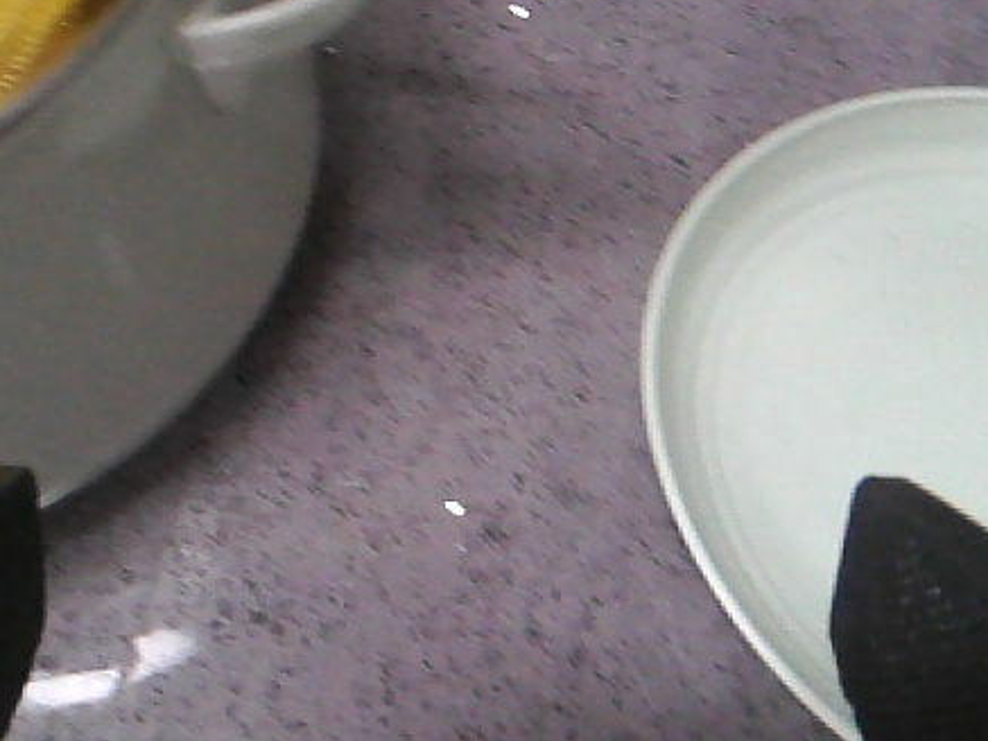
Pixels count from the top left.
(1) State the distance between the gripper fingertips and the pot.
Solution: 12.9 centimetres
